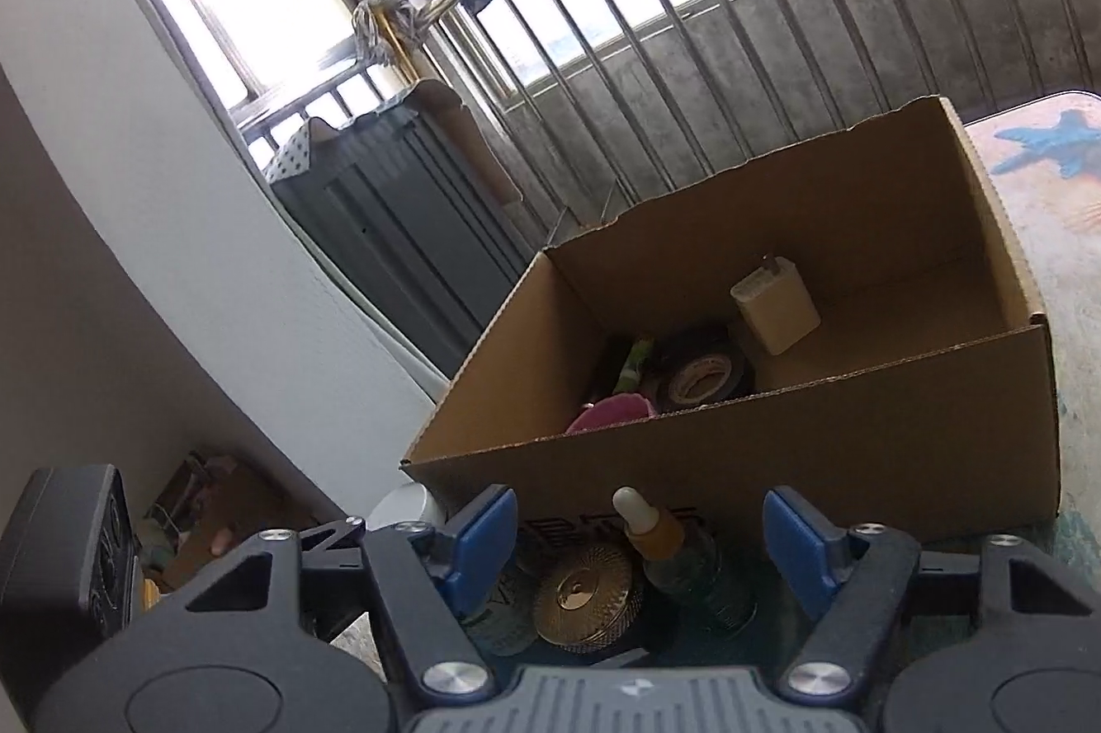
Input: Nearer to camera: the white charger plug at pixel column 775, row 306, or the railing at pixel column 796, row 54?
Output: the white charger plug
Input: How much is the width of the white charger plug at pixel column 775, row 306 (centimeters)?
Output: approximately 4.6 centimeters
